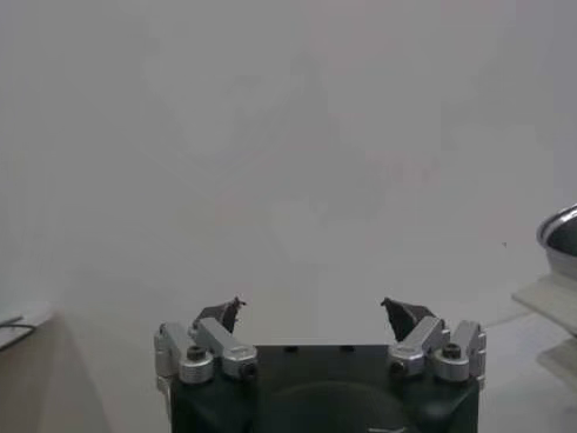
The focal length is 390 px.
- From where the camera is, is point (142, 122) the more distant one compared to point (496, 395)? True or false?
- True.
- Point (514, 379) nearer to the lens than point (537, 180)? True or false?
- True.
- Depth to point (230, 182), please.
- Approximately 24.0 inches.
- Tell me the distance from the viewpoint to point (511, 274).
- Close to 25.6 inches.
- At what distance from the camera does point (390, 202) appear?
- Point (390, 202) sits about 24.6 inches away.
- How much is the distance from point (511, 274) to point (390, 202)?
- Straight line: 9.7 inches.
